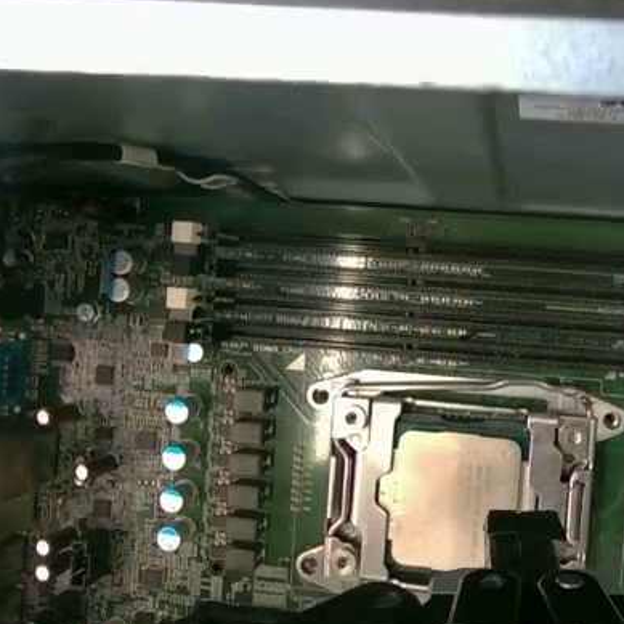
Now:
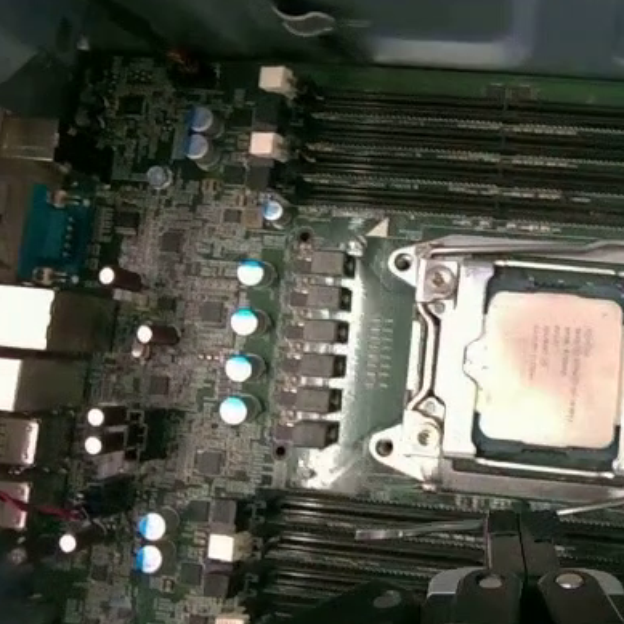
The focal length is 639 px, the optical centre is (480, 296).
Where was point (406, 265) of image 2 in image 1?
[323, 398]
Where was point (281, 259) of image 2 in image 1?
[208, 391]
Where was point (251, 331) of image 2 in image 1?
[180, 465]
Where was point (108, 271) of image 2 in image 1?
[44, 413]
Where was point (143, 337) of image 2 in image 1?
[80, 475]
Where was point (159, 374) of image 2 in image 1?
[102, 498]
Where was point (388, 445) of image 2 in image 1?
[313, 563]
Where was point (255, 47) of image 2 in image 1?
[171, 186]
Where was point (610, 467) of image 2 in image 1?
hidden
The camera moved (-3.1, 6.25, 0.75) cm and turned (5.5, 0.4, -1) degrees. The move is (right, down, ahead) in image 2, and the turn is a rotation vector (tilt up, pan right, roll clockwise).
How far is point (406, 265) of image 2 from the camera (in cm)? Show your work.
Same point in image 1: (323, 398)
Lens distortion: small
With the camera's turn undone = (323, 398) rotated by (-5.5, -0.4, 1) degrees = (313, 459)
Parallax in y = 459 − 265 = 194 px
Pixels from centre = 459 − 296 = 163 px
Depth = (focal length × move down − pixels from centre × move ahead) / parallax = (639 × 6.25 − 163 × 0.75) / 194 = (3993.75 − 122.25) / 194 = 3871.5 / 194 = 20.0 cm
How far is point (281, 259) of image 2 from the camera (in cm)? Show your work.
Same point in image 1: (208, 391)
Lens distortion: small
With the camera's turn undone = (208, 391) rotated by (-5.5, -0.4, 1) degrees = (195, 450)
Parallax in y = 450 − 259 = 191 px
Pixels from centre = 450 − 296 = 154 px
Depth = (focal length × move down − pixels from centre × move ahead) / parallax = (639 × 6.25 − 154 × 0.75) / 191 = (3993.75 − 115.5) / 191 = 3878.25 / 191 = 20.3 cm
